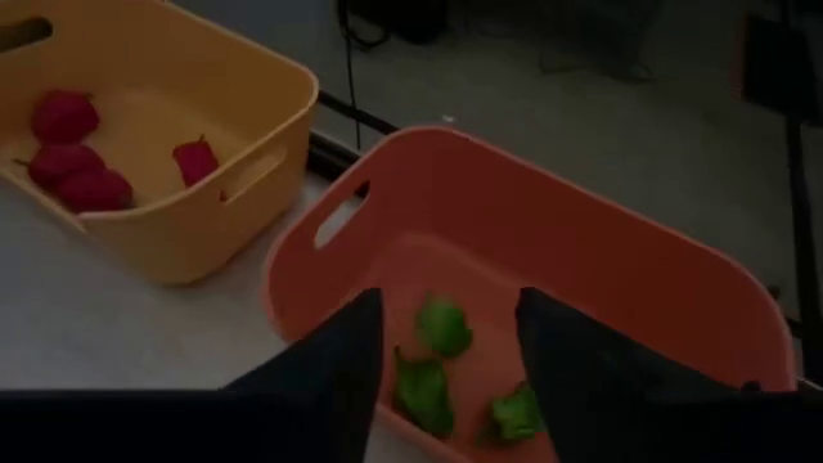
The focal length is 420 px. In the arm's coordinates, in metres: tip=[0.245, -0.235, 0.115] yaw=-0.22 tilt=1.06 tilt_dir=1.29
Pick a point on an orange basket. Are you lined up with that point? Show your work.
Orange basket: pixel (476, 232)
Where the gripper would land if it went straight down: (408, 430)
Error right in the image ≈ 0.035 m
Error up in the image ≈ 0.103 m
Image right, in the arm's axes = (cos(yaw), sin(yaw)) = (cos(-0.22), sin(-0.22)) = (0.976, -0.218)
Image up, in the arm's axes = (-sin(yaw), cos(yaw)) = (0.218, 0.976)
Move = error right × image right + error up × image up = 0.035 × (0.976, -0.218) + 0.103 × (0.218, 0.976) = (0.057, 0.093) m
Target = tip + move = (0.245, -0.235) + (0.057, 0.093) = (0.302, -0.142) m
Distance to move = √(0.057² + 0.093²) = 0.109 m
Lined up (within 0.02 m)? 0.109 ≥ 0.02, so no
